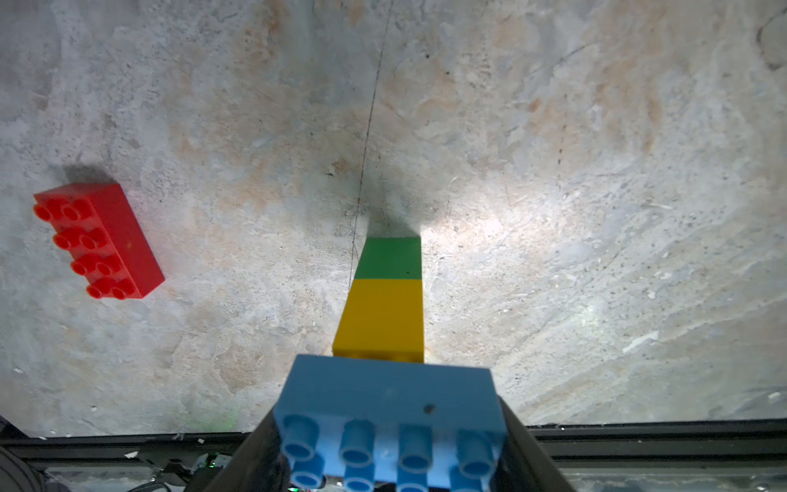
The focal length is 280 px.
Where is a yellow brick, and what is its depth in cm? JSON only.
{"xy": [381, 325], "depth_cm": 10.1}
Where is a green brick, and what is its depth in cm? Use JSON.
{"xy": [392, 255], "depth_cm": 14.0}
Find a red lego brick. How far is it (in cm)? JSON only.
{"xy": [88, 212], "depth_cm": 14.6}
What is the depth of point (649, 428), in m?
0.214
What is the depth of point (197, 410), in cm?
26.0
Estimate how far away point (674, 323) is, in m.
0.167
